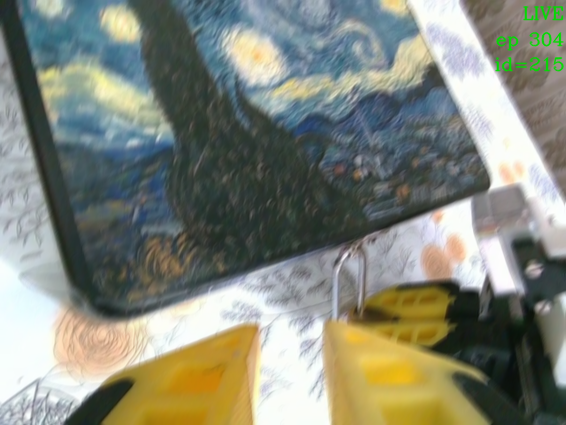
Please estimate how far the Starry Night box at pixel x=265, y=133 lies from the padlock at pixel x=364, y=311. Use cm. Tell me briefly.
Just about 13.6 cm.
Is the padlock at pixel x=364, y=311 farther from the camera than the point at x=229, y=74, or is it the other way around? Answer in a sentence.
The padlock at pixel x=364, y=311 lies farther out.
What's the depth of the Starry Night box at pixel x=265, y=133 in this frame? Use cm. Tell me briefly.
14.1 cm or so.
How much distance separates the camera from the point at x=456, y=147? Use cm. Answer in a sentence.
The camera is 21.4 cm from the point at x=456, y=147.
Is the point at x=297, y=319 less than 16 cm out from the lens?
No.
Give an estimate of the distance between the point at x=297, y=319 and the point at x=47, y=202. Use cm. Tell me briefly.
~15.8 cm
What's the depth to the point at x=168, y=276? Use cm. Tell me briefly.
Somewhere near 10.4 cm.
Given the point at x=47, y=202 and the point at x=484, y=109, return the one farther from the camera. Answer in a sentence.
The point at x=484, y=109 sits farther back.
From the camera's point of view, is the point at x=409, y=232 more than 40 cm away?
No.
